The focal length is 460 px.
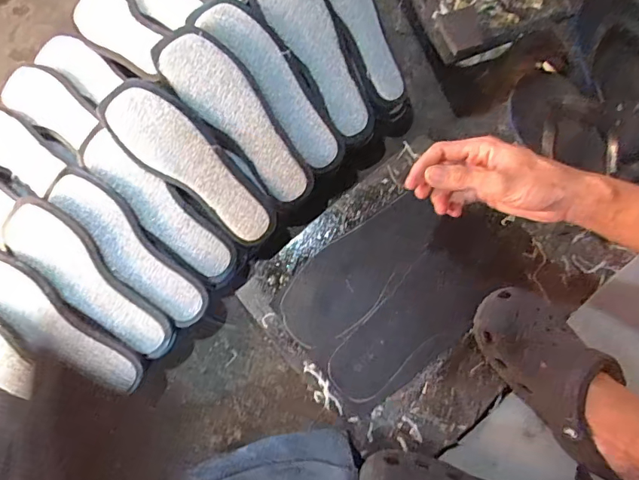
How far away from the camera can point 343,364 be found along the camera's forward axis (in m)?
0.557

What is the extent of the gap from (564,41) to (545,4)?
8.0cm

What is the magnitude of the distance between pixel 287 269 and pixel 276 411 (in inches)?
7.29

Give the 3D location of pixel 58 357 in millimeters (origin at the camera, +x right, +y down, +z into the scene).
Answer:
(-307, 138, 532)

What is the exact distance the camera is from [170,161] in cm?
55.4

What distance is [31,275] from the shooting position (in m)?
0.532

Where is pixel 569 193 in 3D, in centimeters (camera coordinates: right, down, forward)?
(22.6, -4.2, 41.9)

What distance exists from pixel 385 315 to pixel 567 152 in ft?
1.238

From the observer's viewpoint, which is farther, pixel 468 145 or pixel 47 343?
pixel 47 343

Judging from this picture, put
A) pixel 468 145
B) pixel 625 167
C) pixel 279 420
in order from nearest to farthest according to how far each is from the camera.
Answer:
1. pixel 468 145
2. pixel 279 420
3. pixel 625 167

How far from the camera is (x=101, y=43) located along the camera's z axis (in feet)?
2.004

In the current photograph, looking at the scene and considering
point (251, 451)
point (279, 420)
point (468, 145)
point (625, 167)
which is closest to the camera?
point (468, 145)

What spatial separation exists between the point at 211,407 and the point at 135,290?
18.2 cm

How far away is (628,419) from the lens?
0.464 metres

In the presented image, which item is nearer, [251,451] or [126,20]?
[251,451]

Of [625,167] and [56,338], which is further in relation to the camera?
[625,167]

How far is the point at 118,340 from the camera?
1.800ft

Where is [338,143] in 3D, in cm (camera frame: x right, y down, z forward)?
(2.5, -12.8, 60.7)

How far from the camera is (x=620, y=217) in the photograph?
16.68 inches

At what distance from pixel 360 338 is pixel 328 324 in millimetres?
42

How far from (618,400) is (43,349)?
0.634 metres

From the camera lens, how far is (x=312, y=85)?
1.925 ft

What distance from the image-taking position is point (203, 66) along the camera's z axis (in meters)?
0.540
